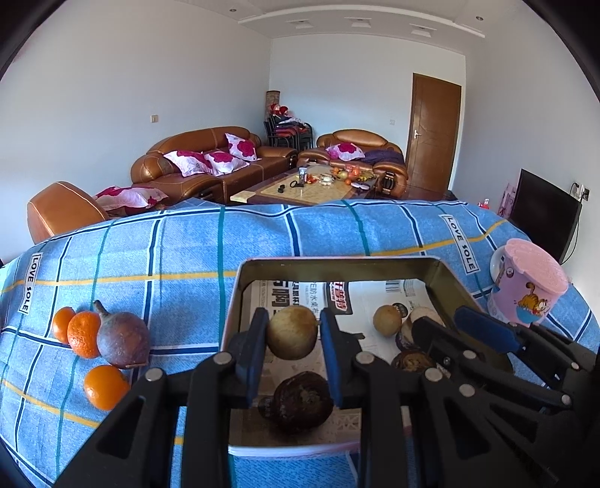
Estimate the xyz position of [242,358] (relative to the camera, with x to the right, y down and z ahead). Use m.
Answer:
(-0.019, 0.038, 0.079)

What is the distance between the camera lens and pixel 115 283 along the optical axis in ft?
0.627

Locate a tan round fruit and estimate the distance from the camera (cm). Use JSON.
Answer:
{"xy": [293, 337], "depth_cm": 9.9}

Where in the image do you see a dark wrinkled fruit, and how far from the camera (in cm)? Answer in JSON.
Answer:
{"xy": [301, 403], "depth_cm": 11.2}

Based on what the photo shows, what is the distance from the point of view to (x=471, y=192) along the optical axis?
96.82 inches

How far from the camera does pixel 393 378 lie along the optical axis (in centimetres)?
6.4

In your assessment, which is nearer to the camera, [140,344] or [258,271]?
[140,344]

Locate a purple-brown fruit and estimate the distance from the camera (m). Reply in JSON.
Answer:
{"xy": [122, 340], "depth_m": 0.125}

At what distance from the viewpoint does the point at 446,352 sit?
88 mm

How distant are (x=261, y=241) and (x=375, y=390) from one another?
0.622ft

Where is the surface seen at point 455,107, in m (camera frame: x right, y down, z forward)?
(2.734, -2.505, 2.498)

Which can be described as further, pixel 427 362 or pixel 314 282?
pixel 314 282

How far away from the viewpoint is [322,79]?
308.4 cm

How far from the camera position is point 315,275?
211mm

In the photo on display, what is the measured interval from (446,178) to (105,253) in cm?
441.8

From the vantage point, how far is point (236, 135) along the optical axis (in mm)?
2739

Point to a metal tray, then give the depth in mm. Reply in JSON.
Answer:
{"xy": [337, 264], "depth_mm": 205}

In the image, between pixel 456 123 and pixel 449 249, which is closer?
pixel 449 249

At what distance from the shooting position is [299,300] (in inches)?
8.16

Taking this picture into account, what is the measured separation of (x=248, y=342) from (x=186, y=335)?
0.389 ft

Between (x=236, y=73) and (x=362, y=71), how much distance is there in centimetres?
206.1
